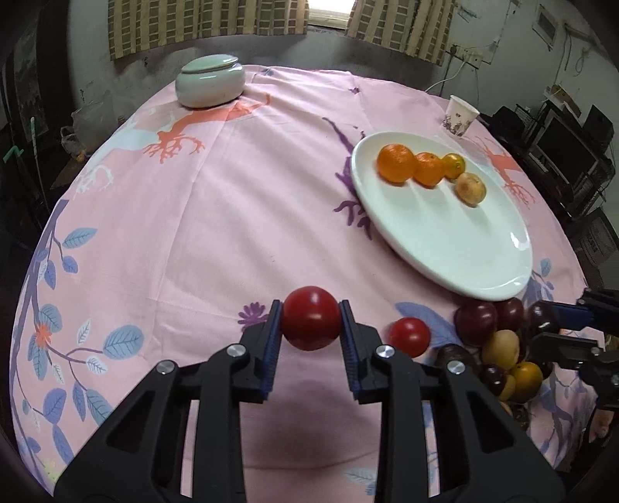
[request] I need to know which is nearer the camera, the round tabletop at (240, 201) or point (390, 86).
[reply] The round tabletop at (240, 201).
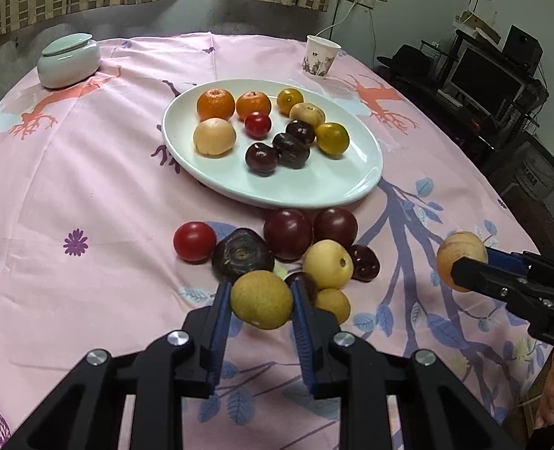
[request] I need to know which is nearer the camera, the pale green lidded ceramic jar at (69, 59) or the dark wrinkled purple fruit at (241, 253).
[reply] The dark wrinkled purple fruit.
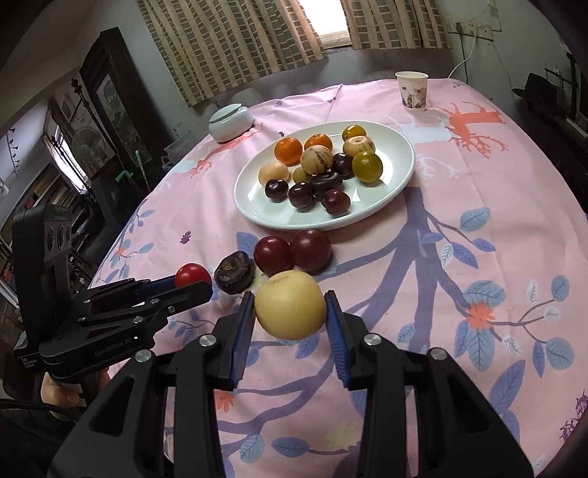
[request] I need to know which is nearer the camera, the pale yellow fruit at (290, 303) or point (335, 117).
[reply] The pale yellow fruit at (290, 303).
